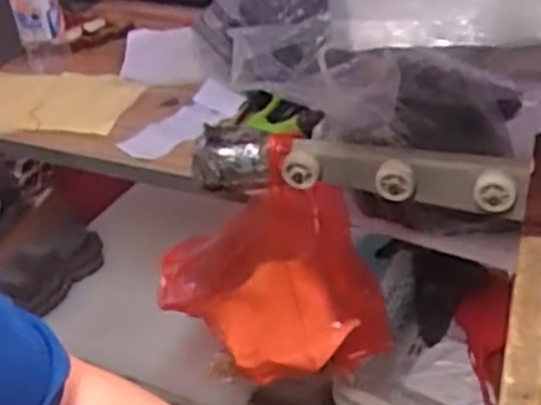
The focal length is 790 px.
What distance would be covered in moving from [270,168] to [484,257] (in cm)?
29.2

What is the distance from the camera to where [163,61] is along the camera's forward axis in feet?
4.625

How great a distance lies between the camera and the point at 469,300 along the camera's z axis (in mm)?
1325

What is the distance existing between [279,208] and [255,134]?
196mm

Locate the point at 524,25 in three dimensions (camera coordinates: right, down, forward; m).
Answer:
(0.201, -0.141, 0.622)

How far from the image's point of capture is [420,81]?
42.98 inches

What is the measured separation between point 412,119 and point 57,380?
709mm

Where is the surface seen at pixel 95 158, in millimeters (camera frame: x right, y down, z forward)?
(-271, -68, 1235)

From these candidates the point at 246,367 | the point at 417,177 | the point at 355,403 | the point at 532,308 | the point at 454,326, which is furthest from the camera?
the point at 454,326

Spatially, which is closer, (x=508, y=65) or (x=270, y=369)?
(x=508, y=65)

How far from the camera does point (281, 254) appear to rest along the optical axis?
42.59 inches

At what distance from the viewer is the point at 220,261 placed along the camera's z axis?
3.702ft

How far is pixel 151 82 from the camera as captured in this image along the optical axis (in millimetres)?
1378

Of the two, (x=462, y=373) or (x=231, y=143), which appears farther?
(x=462, y=373)

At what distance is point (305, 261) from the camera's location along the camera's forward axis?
1061 mm

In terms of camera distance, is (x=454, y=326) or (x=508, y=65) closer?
(x=508, y=65)

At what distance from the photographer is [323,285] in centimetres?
105.1

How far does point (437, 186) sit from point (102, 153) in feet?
1.947

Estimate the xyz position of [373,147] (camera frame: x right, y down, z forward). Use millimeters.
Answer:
(121, -65, 920)

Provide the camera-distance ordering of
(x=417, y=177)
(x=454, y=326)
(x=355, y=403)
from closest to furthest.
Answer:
(x=417, y=177)
(x=355, y=403)
(x=454, y=326)

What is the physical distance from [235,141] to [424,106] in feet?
0.895

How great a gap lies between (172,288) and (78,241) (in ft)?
2.007

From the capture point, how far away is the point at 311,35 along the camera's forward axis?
111.1 cm
